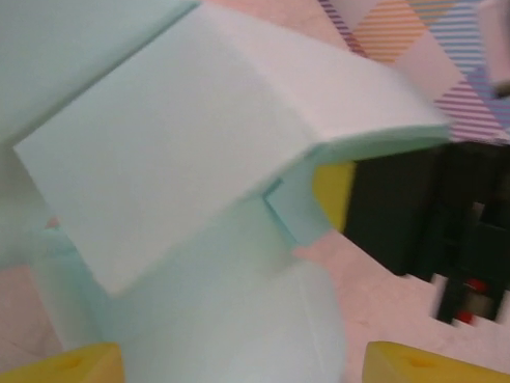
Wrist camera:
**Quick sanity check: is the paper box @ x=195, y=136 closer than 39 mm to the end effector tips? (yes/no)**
No.

